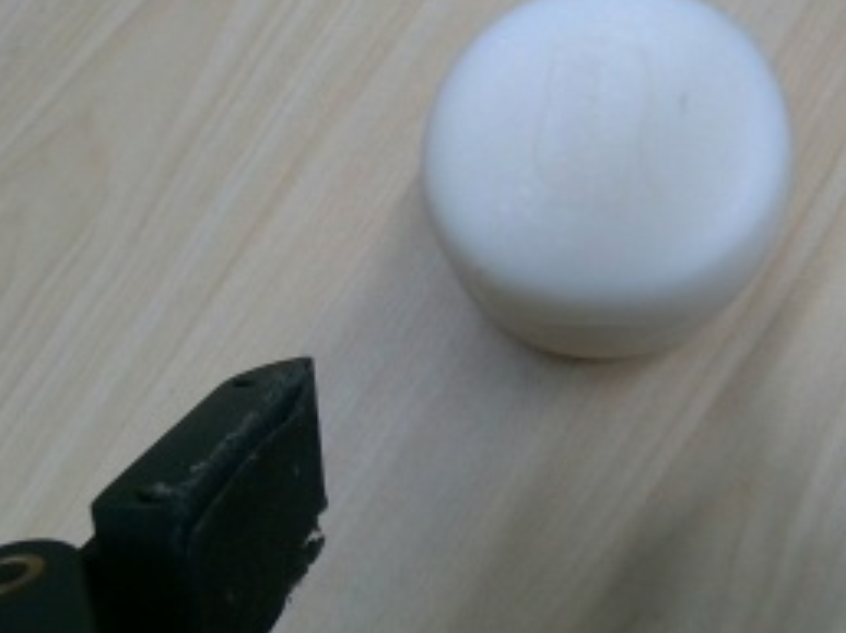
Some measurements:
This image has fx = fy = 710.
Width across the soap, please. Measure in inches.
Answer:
2.5
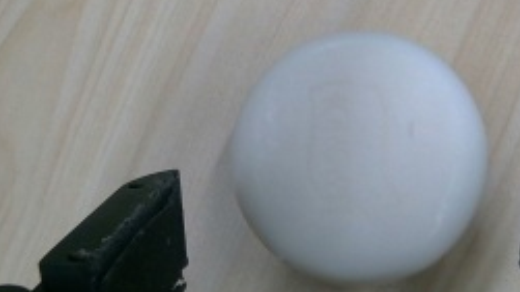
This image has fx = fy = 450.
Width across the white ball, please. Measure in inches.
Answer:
2.4
